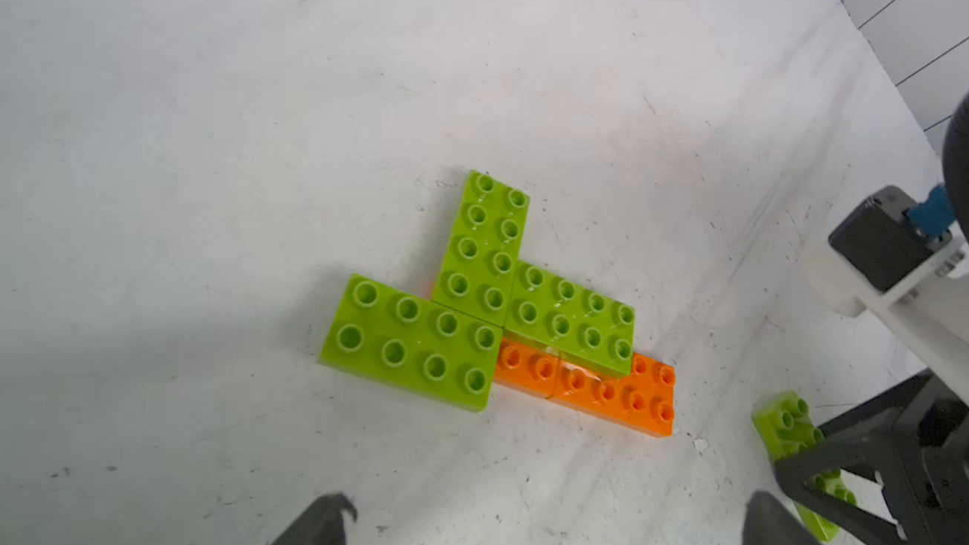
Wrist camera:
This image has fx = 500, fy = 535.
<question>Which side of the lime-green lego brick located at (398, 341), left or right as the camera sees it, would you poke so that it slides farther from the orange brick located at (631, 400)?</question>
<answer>right</answer>
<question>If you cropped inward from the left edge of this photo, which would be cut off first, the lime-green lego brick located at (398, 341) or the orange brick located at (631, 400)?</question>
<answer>the lime-green lego brick</answer>
